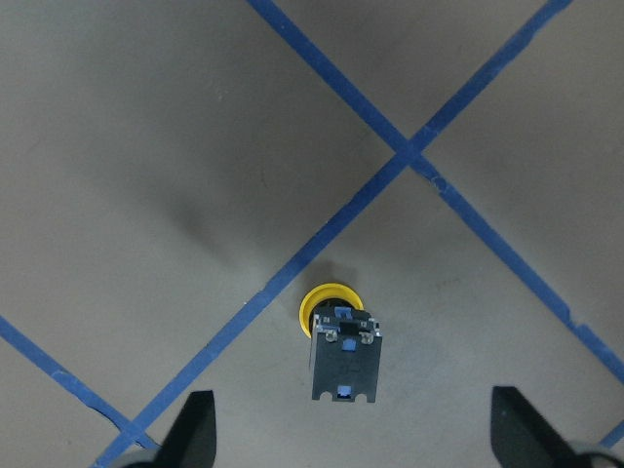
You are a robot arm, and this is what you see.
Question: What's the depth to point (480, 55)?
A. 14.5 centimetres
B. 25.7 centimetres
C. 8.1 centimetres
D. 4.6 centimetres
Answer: B

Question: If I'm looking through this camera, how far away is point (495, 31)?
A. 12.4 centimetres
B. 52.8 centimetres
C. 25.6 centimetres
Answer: C

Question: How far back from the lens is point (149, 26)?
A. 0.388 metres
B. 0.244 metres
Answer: B

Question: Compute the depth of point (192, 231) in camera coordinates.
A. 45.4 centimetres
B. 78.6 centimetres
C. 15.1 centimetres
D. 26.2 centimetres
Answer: D

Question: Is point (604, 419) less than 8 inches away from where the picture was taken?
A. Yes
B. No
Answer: B

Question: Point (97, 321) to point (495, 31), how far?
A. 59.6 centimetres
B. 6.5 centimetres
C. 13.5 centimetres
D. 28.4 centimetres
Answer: D

